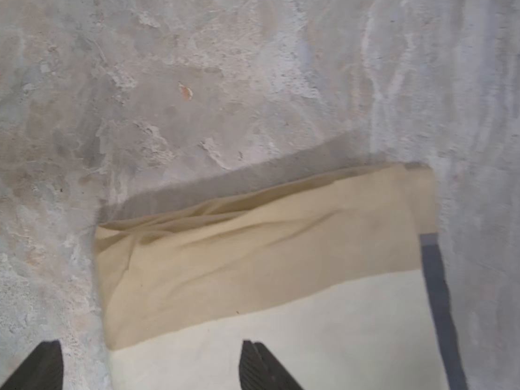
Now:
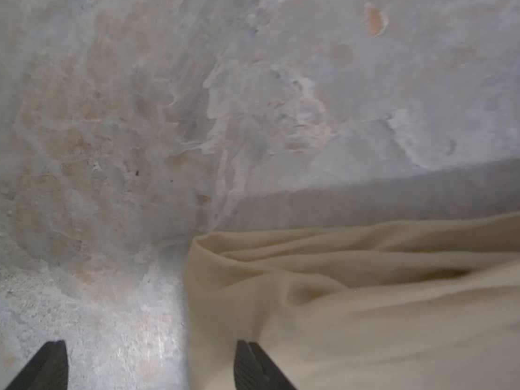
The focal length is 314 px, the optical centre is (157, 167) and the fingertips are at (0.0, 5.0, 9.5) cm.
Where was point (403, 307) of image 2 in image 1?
[204, 240]
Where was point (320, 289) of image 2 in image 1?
[158, 235]
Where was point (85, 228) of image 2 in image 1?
[30, 228]
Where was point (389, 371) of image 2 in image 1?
[210, 281]
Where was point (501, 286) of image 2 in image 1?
[256, 223]
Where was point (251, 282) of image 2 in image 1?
[124, 240]
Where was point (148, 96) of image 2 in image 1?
[64, 144]
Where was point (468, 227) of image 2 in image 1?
[252, 198]
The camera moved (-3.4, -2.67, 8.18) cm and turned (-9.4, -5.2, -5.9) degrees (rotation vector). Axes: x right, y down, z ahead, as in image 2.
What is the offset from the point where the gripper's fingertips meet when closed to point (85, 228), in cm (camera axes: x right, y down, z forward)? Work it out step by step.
In image 1: (30, 228)
Lens distortion: small
With the camera's turn undone = (30, 228) rotated by (9.4, 5.2, 5.9) degrees = (61, 163)
Shift in y = 163 - 228 = -65 px
Pixels from centre = 163 - 167 = -4 px
Depth = (focal length · move down - pixels from centre · move ahead) / shift = (314 · (-2.67) - (-4) · 8.18) / (-65) = (-838.38 - (-32.72)) / (-65) = -805.66 / (-65) = 12.4 cm
Right of the camera = (x - centre x) · depth / focal length = (85 - 157) · 12.4 / 314 = -2.8 cm
Down from the camera = (y - centre y) · depth / focal length = (228 - 167) · 12.4 / 314 = 2.4 cm
From the fingertips = (right, down, depth) - fingertips = (-2.8, 2.4, 12.4) - (0.0, 5.0, 9.5) = (-2.8, -2.6, 2.9) cm
Between the fingers? no
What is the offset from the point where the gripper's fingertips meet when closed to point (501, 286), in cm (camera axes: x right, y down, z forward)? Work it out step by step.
In image 1: (256, 223)
Lens distortion: small
With the camera's turn undone = (256, 223) rotated by (9.4, 5.2, 5.9) degrees = (282, 183)
Shift in x = 282 - 501 = -219 px
Pixels from centre = 282 - 157 = 125 px
Depth = (focal length · move right - pixels from centre · move ahead) / shift = (314 · (-3.4) - 125 · 8.18) / (-219) = (-1067.6 - 1022.5) / (-219) = -2090.1 / (-219) = 9.5 cm
Right of the camera ≈ 10.5 cm
Down from the camera ≈ 3.4 cm
From the fingertips = (right, down, depth) - fingertips = (10.5, 3.4, 9.5) - (0.0, 5.0, 9.5) = (10.5, -1.6, 0.0) cm
Between the fingers? no
